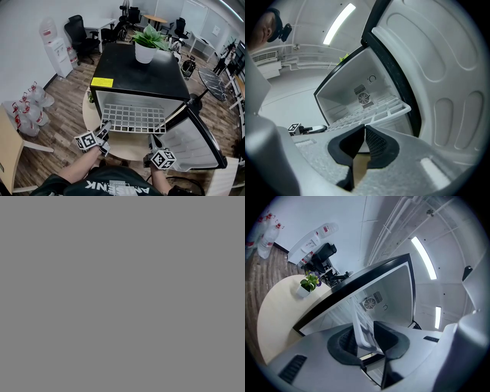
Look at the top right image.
the spot at (401, 79) distance from the fan grille at pixel (363, 98)	12.9 in
point-to-point distance the spot at (344, 104)–the spot at (339, 116)	4.4 in
dist the spot at (362, 52) to the spot at (318, 80)	99.4 in
extra camera distance the spot at (322, 52) compared to the fan grille at pixel (363, 98)	46.7 in
deeper object, the spot at (401, 79) vs the spot at (362, 52)	the spot at (362, 52)
the spot at (363, 49) z distance from camera	6.7 in
